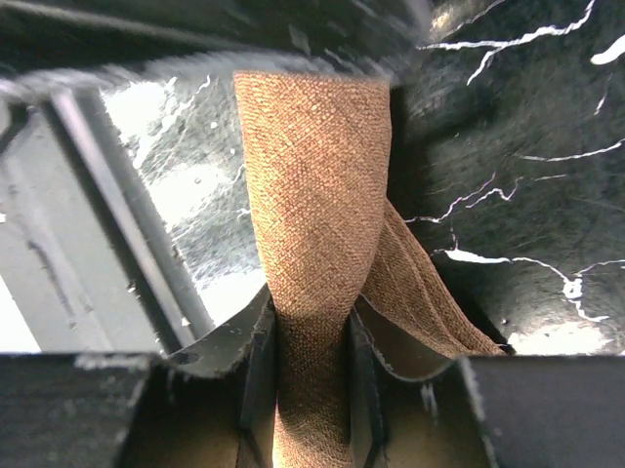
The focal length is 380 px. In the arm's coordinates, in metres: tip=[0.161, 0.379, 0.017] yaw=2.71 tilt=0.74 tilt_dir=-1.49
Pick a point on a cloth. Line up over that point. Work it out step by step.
Cloth: at (333, 241)
Spot straight below the gripper: (319, 281)
Offset right in the image ≈ 0.023 m
Offset up in the image ≈ 0.031 m
Image right, in the arm's axes = (cos(yaw), sin(yaw)) = (cos(2.71), sin(2.71)) = (-0.908, 0.418)
Image up, in the arm's axes = (-sin(yaw), cos(yaw)) = (-0.418, -0.908)
Move = offset right · image right + offset up · image up = 0.023 · (-0.908, 0.418) + 0.031 · (-0.418, -0.908) = (-0.034, -0.019) m
Target = tip + move = (0.161, 0.379) + (-0.034, -0.019) = (0.127, 0.360) m
Length of the move = √((-0.034)² + (-0.019)²) = 0.039 m
Lined up before moving (within 0.02 m)? 0.039 ≥ 0.02, so no
